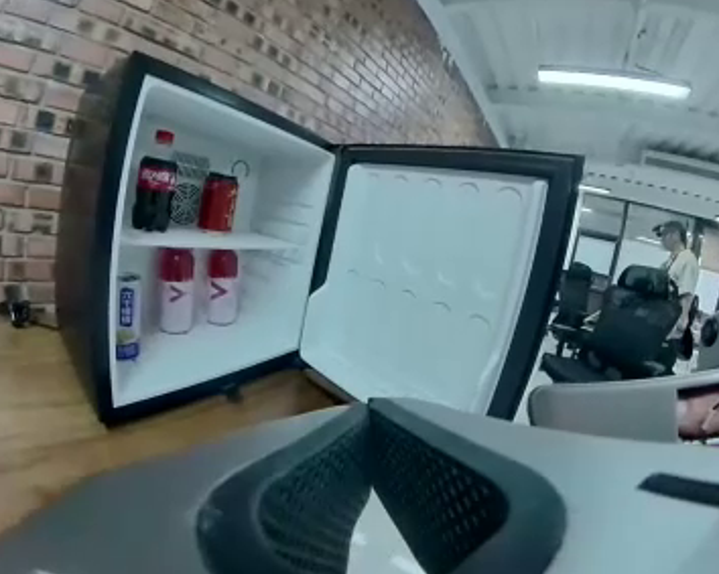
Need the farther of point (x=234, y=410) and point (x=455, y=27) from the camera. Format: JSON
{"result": "point (x=455, y=27)"}
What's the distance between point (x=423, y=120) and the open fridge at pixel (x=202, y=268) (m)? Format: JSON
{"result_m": 1.826}
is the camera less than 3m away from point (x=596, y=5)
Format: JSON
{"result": true}
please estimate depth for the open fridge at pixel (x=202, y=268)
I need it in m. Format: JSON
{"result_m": 0.610}
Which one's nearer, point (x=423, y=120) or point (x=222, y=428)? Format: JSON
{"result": "point (x=222, y=428)"}
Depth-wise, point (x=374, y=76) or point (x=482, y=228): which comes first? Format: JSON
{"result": "point (x=482, y=228)"}
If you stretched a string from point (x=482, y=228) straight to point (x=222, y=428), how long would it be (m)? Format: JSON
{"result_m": 0.498}
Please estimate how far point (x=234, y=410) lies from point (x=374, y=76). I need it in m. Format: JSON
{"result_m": 1.549}
